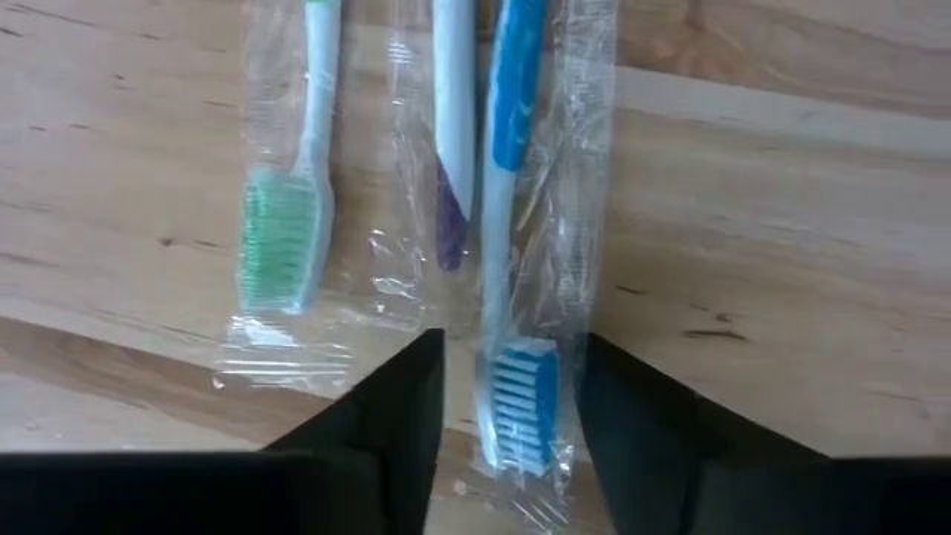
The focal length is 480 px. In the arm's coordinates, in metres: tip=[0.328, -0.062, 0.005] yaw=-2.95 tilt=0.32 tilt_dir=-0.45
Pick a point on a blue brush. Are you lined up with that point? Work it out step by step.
Blue brush: pixel (519, 409)
Where the gripper would land: (523, 355)
Error right in the image ≈ 0.002 m
Error up in the image ≈ -0.005 m
Image right, in the arm's axes = (cos(yaw), sin(yaw)) = (cos(-2.95), sin(-2.95)) = (-0.982, -0.190)
Image up, in the arm's axes = (-sin(yaw), cos(yaw)) = (0.190, -0.982)
Move = error right · image right + error up · image up = 0.002 · (-0.982, -0.190) + (-0.005) · (0.190, -0.982) = (-0.003, 0.005) m
New position = tip + move = (0.328, -0.062) + (-0.003, 0.005) = (0.325, -0.057) m
Distance to move = √((-0.003)² + 0.005²) = 0.006 m
Lined up (within 0.02 m)? 0.006 < 0.02, so yes
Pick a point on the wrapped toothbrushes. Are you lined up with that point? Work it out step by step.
Wrapped toothbrushes: pixel (505, 208)
Where the gripper would land: (523, 355)
Error right in the image ≈ -0.003 m
Error up in the image ≈ 0.034 m
Image right, in the arm's axes = (cos(yaw), sin(yaw)) = (cos(-2.95), sin(-2.95)) = (-0.982, -0.190)
Image up, in the arm's axes = (-sin(yaw), cos(yaw)) = (0.190, -0.982)
Move = error right · image right + error up · image up = -0.003 · (-0.982, -0.190) + 0.034 · (0.190, -0.982) = (0.009, -0.033) m
New position = tip + move = (0.328, -0.062) + (0.009, -0.033) = (0.337, -0.095) m
Distance to move = √(0.009² + (-0.033)²) = 0.034 m
Lined up (within 0.02 m)? 0.034 ≥ 0.02, so no
